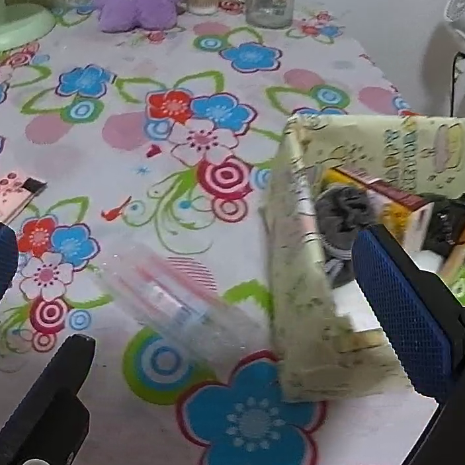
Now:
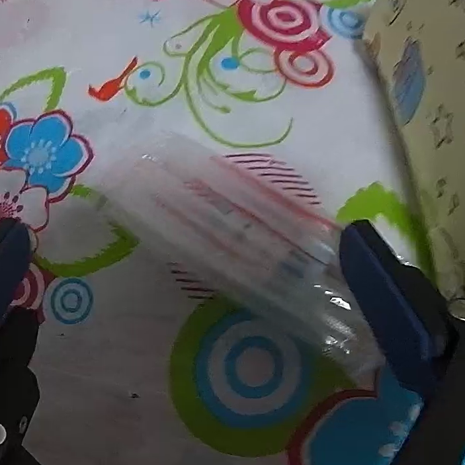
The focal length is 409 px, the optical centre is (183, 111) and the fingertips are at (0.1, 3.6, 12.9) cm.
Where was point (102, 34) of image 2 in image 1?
[112, 178]
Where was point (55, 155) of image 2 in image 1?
[79, 247]
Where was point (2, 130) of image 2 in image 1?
[49, 230]
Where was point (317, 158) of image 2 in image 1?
[221, 263]
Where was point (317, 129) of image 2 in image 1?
[226, 248]
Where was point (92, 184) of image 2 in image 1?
[97, 265]
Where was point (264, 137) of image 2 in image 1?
[194, 249]
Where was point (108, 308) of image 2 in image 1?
[97, 325]
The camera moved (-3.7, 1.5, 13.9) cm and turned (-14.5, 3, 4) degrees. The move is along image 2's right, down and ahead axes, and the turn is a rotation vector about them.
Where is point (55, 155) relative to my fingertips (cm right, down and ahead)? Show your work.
Match in image 1: (79, 247)
Lens distortion: too large to triangulate
Depth: about 16.2 cm
Right of the camera: about -5.3 cm
Down from the camera: about 1.8 cm
From the fingertips = (right, down, depth) - fingertips = (-5.3, 1.8, 16.2) - (0.1, 3.6, 12.9) = (-5.4, -1.8, 3.3) cm
Between the fingers? no
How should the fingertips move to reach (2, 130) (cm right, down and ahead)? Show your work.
Match in image 1: (49, 230)
Lens distortion: too large to triangulate
Depth: about 17.0 cm
Right of the camera: about -8.1 cm
Down from the camera: about 0.8 cm
From the fingertips = (right, down, depth) - fingertips = (-8.1, 0.8, 17.0) - (0.1, 3.6, 12.9) = (-8.2, -2.8, 4.1) cm
Between the fingers? no
